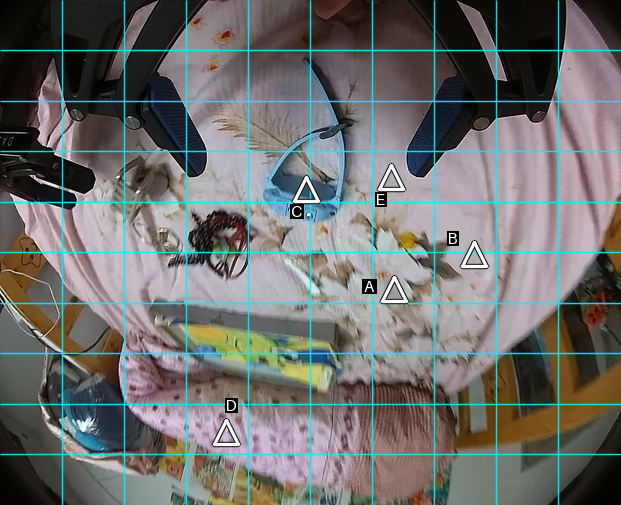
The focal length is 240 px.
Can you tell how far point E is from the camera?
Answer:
Approx. 168mm
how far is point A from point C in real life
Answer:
Approx. 158mm
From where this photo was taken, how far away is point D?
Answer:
Approx. 408mm
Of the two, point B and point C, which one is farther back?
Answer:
Point B
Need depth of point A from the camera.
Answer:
Approx. 252mm
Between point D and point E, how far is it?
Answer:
Approx. 609mm
